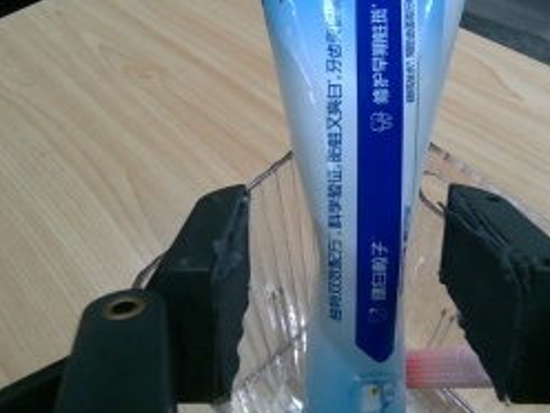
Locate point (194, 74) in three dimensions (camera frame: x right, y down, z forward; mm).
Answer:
(-58, -97, 354)

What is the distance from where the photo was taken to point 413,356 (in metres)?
0.157

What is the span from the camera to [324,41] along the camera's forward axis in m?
0.078

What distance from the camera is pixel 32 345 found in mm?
237

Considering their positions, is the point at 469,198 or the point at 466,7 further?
the point at 466,7

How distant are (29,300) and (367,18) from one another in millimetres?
236

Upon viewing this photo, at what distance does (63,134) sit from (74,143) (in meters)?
0.013

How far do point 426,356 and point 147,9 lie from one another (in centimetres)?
37.2

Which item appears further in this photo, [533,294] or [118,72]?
[118,72]

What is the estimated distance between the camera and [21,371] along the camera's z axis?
229mm

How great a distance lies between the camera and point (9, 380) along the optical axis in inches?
8.95

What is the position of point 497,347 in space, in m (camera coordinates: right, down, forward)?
(0.036, 0.023, 0.076)

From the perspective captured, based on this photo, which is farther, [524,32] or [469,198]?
[524,32]

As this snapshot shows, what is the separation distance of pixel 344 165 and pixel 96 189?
240mm

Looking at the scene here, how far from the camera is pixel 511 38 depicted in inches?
51.89

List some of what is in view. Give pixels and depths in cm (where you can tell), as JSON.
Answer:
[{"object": "pink toothbrush handle", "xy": [440, 367], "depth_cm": 14.7}, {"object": "clear plastic cup", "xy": [265, 385]}]

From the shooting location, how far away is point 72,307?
247 millimetres

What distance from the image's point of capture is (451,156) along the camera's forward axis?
0.269m
